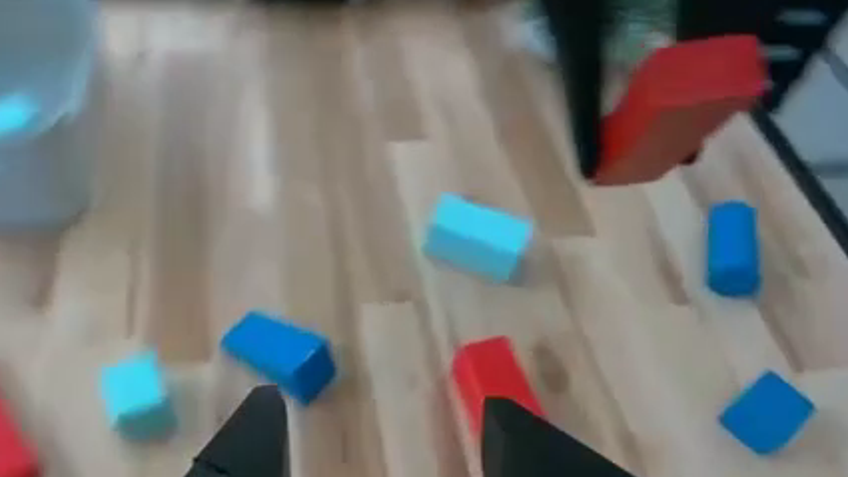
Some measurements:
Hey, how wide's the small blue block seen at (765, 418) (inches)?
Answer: 1.5
